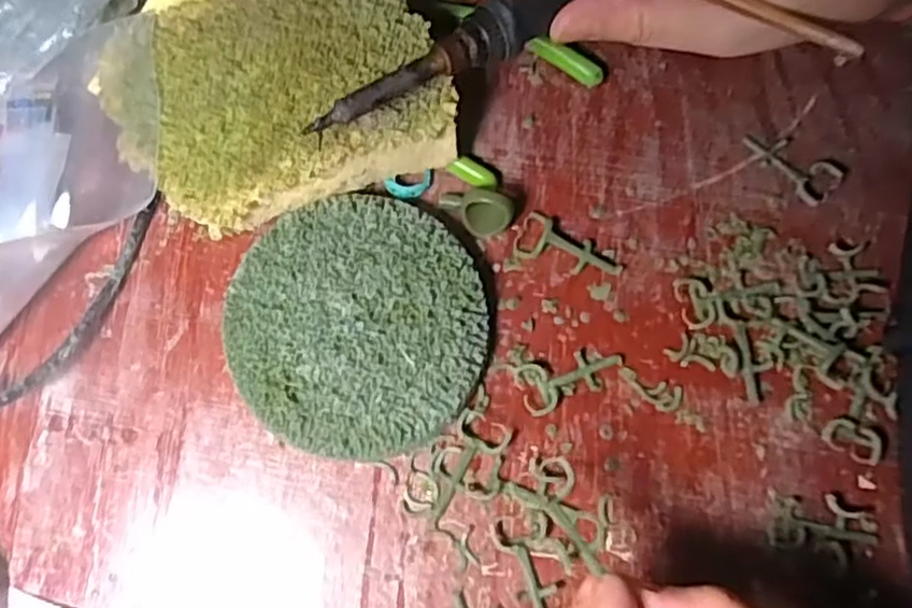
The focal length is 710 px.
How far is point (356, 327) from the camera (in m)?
0.28
